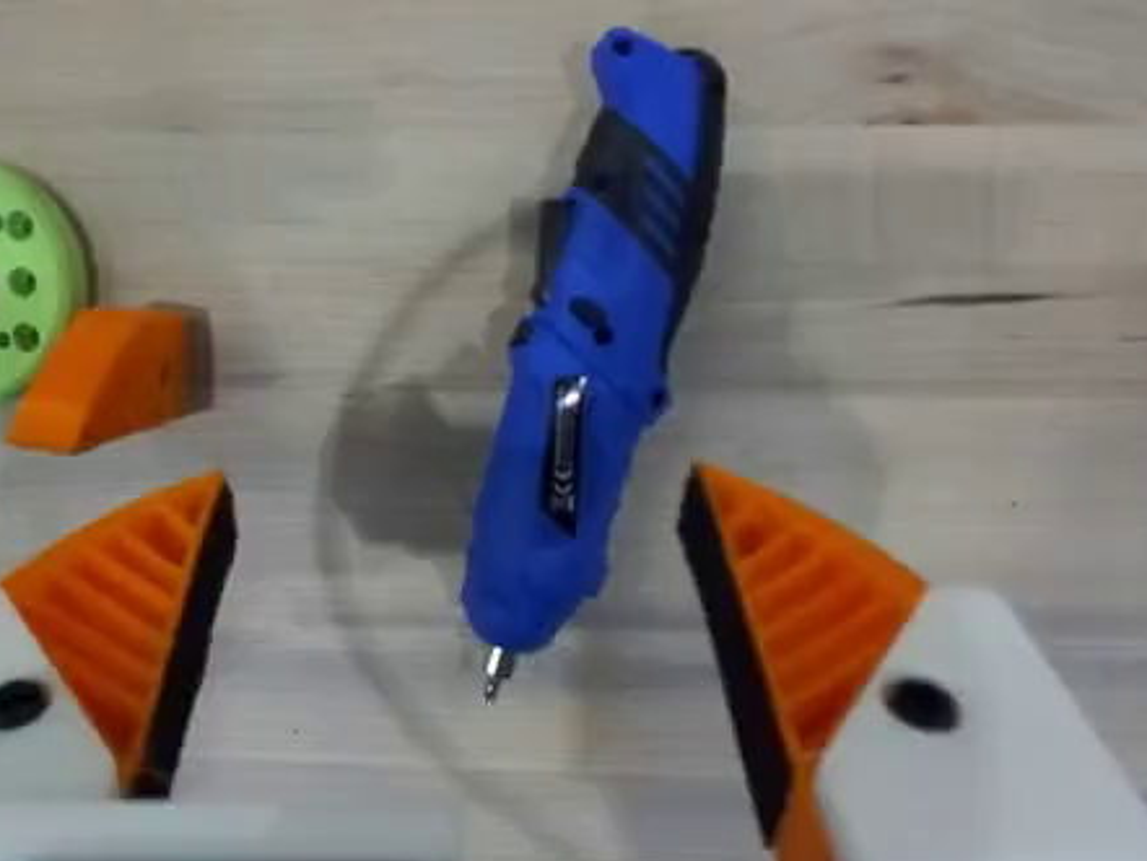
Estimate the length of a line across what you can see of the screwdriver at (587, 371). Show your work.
Physical size ≈ 5.4 cm
Edge pixels: (510, 351), (668, 392)
Size in the image = √((668 - 510)² + (392 - 351)²) = 163 px
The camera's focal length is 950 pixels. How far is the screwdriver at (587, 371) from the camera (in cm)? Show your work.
Depth = focal length · physical size / size in the image = 950 · 5.4 / 163 = 31.5 cm
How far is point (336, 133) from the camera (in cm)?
33.4
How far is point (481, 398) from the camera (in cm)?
34.5
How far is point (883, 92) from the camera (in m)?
0.321
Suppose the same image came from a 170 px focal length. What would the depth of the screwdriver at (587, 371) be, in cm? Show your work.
Depth = focal length · physical size / size in the image = 170 · 5.4 / 163 = 5.6 cm
